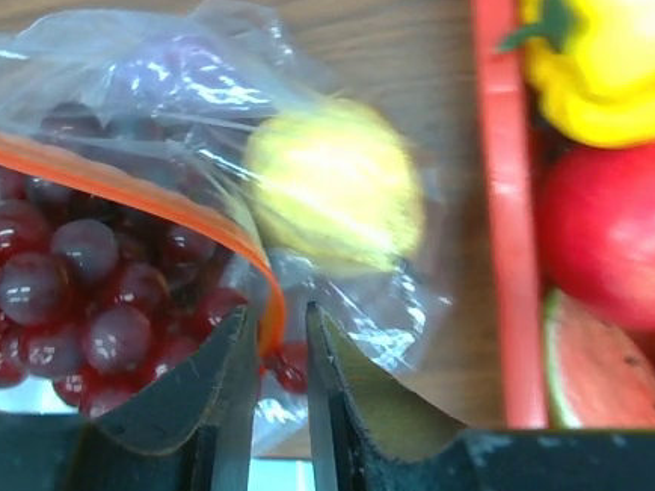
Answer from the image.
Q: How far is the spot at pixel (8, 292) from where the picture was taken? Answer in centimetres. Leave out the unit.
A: 15.0
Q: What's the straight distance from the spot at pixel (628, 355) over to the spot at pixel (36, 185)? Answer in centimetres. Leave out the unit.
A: 24.8
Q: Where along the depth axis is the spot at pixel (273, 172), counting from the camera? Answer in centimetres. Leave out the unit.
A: 20.5
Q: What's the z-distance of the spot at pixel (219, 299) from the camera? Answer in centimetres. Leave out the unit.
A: 18.1
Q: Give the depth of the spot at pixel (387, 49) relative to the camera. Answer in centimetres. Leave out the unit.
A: 29.3
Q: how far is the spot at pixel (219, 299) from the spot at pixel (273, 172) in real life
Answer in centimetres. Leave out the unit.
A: 5.0
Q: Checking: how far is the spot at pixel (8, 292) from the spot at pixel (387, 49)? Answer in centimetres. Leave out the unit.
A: 21.2
